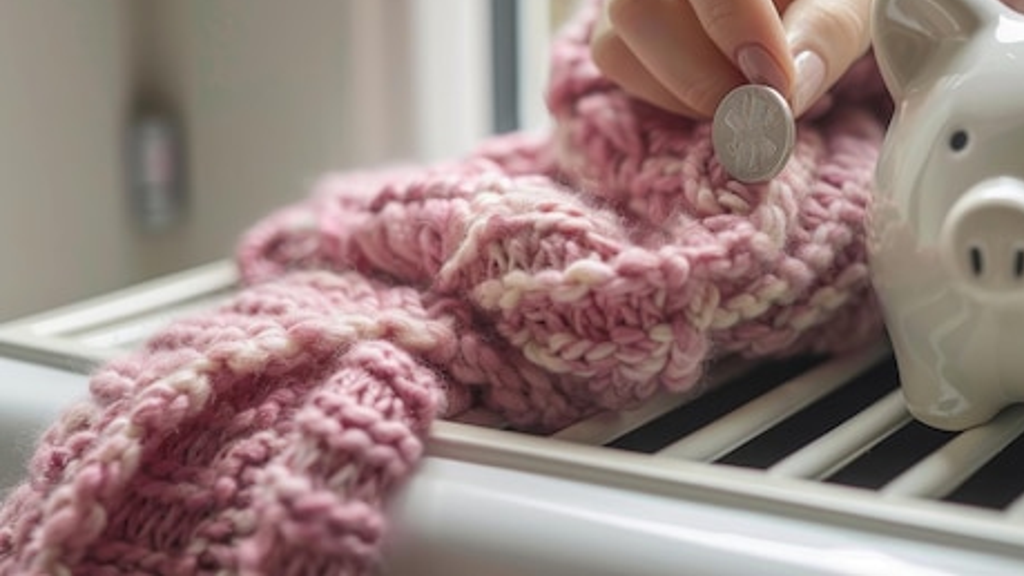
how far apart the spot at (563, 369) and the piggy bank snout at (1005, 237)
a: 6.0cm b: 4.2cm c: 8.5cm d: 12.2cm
d
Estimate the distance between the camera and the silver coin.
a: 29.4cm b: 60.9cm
b
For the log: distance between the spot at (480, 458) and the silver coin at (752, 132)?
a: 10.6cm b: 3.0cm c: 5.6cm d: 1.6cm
a
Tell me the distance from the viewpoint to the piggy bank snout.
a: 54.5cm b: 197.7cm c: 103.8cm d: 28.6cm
a
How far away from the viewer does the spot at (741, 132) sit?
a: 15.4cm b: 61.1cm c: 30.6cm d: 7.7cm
b
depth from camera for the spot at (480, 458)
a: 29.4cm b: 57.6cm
b
